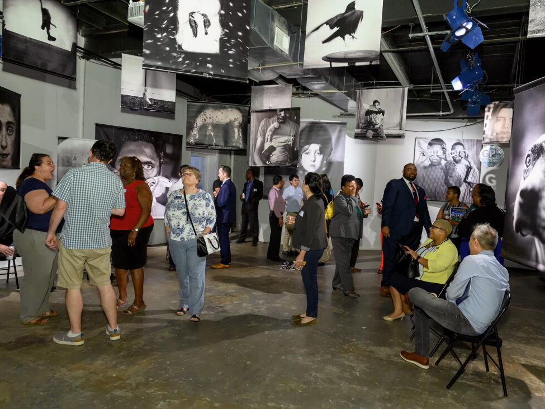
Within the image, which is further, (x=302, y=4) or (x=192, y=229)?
(x=302, y=4)

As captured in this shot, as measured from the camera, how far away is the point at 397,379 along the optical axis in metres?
3.29

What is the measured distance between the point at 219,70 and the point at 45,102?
150 inches

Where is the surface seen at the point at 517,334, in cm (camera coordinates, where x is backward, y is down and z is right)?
(-463, 144, 272)

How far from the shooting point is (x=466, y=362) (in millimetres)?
3178

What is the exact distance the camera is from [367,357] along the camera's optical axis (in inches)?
145

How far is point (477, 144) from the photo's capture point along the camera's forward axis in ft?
33.1

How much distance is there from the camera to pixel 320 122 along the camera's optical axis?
10.2 m

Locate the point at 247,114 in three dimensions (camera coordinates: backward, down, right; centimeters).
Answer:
(-943, -204, -58)

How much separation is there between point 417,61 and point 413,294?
270 inches

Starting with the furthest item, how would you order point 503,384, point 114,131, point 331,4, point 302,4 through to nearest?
1. point 114,131
2. point 302,4
3. point 331,4
4. point 503,384

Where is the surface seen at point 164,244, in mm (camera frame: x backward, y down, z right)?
(-9484, 914, -2501)

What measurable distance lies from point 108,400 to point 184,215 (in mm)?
1863

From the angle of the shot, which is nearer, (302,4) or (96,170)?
(96,170)

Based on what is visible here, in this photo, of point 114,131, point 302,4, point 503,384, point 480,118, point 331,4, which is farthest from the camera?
point 480,118

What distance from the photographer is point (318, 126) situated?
10.3 meters

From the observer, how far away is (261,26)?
17.2ft

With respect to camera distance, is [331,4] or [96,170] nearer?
[96,170]

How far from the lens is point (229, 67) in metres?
4.56

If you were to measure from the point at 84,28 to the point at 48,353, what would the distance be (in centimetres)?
595

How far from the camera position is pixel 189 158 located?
9.98 meters

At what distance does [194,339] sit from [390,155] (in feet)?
25.9

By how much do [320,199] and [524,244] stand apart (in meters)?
1.82
